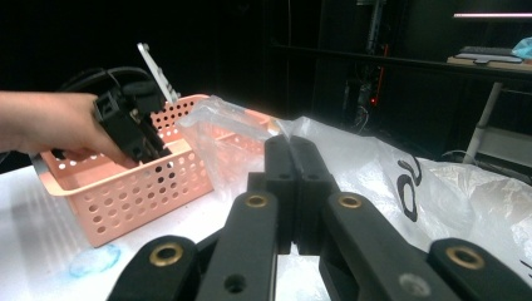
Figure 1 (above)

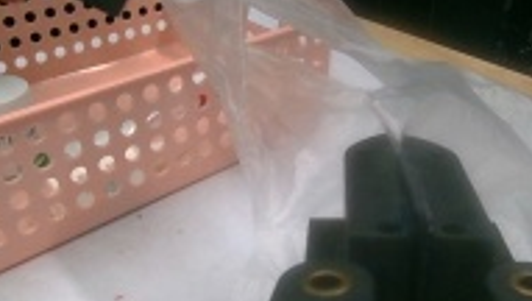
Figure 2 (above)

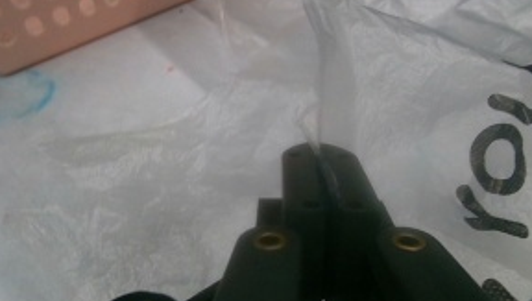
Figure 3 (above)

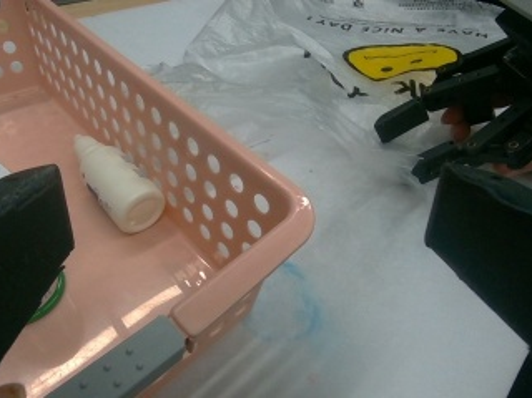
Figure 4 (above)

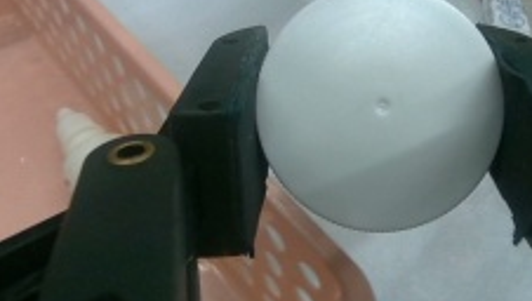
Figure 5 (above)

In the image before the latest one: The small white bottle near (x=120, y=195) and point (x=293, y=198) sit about 0.1 meters from each other.
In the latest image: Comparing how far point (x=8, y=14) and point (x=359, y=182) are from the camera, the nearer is point (x=359, y=182).
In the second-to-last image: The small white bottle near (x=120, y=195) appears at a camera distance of 0.2 meters.
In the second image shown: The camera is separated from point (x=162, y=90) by 0.3 meters.
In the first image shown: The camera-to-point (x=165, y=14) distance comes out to 1.1 meters.
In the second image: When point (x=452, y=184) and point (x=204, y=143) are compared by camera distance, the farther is point (x=204, y=143).
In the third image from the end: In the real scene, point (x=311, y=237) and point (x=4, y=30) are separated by 0.2 meters, point to point.
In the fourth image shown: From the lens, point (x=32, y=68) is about 0.3 meters away.
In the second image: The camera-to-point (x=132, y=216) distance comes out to 0.3 meters.
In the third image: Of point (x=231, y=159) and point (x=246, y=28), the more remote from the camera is point (x=246, y=28).
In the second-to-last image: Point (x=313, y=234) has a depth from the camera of 0.2 meters.
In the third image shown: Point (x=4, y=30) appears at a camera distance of 0.2 meters.
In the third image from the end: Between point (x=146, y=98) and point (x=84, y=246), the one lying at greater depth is point (x=146, y=98).
